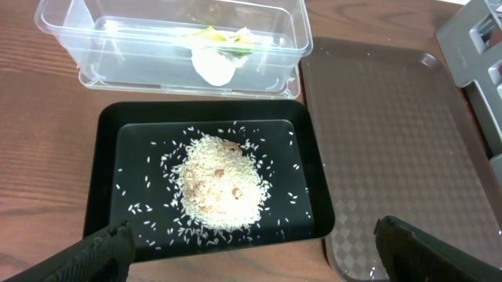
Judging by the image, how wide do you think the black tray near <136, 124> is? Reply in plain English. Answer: The black tray near <136, 124>: about 0.189 m.
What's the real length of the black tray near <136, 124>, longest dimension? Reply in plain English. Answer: It's about 0.274 m long.
